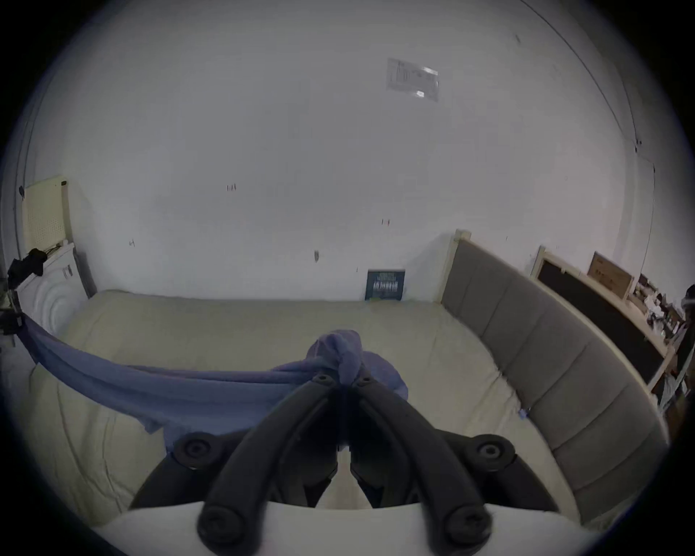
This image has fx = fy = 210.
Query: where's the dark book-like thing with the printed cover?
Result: It's at the back of the mattress, propped against the wall near the headboard.
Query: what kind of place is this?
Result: It's a bedroom-like space with a bed against a plain white wall.
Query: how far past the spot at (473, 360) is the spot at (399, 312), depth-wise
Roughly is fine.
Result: Taking the spot at (473, 360) as the reference, the spot at (399, 312) is farther away by 0.28 metres.
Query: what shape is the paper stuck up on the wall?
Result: roughly rectangular
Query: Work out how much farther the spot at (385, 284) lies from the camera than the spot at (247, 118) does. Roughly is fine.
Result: The depth of the spot at (385, 284) minus the depth of the spot at (247, 118) comes out to 0.39 metres.
